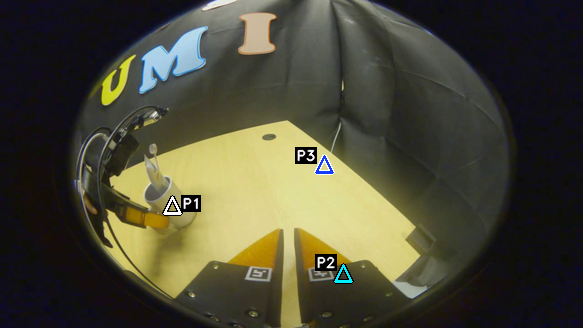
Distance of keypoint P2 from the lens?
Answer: 0.067 m.
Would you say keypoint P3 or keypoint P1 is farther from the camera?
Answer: Keypoint P3.
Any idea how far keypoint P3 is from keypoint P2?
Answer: 0.350 m.
